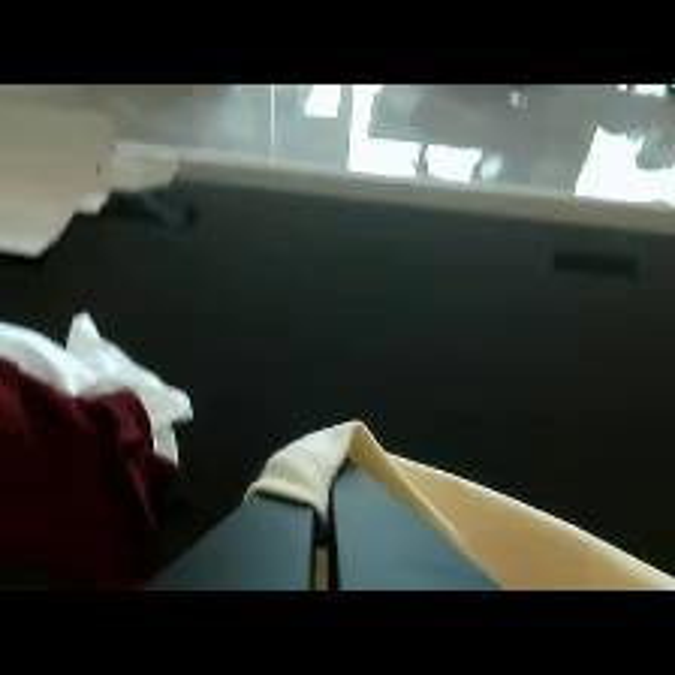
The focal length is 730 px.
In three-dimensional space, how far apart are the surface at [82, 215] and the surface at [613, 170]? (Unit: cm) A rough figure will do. 71 centimetres
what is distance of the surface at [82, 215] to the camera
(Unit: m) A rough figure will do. 0.92 metres
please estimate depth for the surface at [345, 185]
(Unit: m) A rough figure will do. 0.98 metres
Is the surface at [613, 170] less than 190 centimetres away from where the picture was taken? Yes
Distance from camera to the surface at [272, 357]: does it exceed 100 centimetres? No
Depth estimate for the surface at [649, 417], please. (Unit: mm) 704 millimetres
